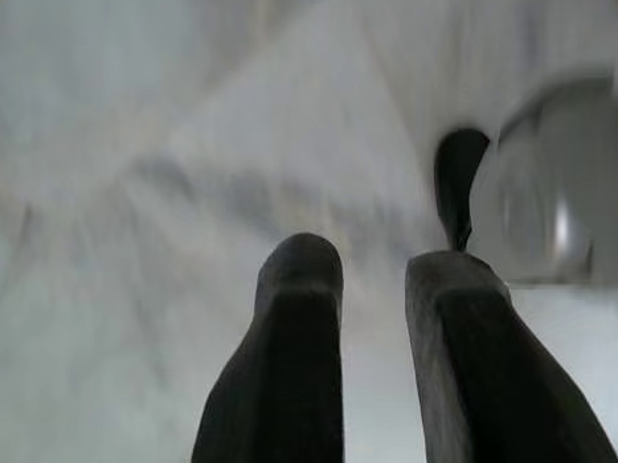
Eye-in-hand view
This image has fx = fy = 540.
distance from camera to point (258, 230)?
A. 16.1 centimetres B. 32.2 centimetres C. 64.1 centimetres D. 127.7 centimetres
C
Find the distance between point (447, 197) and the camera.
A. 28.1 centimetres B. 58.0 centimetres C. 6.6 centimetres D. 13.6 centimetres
B
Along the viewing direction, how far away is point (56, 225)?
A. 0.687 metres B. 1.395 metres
A
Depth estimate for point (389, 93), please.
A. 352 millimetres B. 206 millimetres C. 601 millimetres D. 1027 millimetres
C
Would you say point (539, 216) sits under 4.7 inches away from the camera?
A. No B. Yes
A
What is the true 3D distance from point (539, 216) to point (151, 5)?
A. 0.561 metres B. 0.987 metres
A
